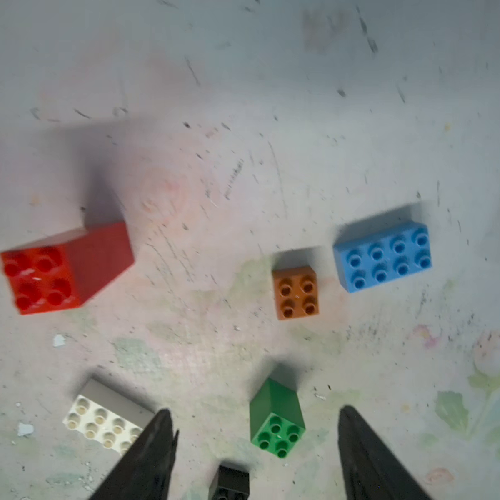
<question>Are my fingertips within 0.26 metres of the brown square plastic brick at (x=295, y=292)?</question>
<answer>Yes</answer>
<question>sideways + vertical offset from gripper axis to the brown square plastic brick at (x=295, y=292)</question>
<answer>Right 0.033 metres; down 0.029 metres</answer>
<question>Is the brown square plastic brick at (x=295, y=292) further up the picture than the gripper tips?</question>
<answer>Yes</answer>
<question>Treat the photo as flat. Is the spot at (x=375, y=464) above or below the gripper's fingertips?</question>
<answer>Below</answer>
